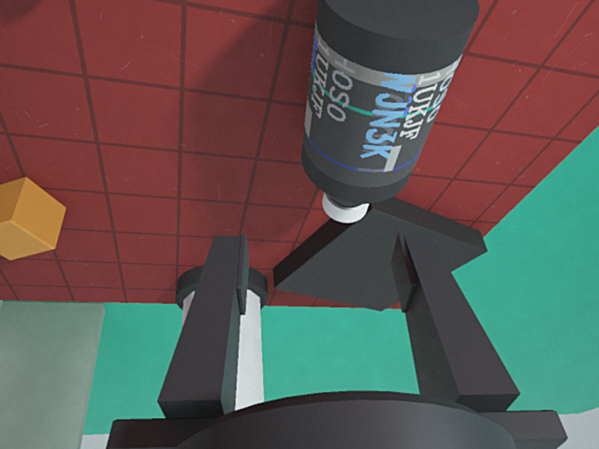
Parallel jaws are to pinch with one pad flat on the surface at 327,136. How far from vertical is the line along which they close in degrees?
50
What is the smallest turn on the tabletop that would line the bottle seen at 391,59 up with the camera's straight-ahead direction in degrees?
8
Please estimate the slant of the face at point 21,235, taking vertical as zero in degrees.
89
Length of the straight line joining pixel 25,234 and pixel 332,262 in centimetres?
22.8
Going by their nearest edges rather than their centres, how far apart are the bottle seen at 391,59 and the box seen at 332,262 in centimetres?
2.4
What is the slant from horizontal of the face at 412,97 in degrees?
11
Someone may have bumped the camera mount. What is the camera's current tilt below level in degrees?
34
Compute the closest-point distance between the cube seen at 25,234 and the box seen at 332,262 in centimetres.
18.4
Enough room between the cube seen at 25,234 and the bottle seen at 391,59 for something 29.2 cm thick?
no
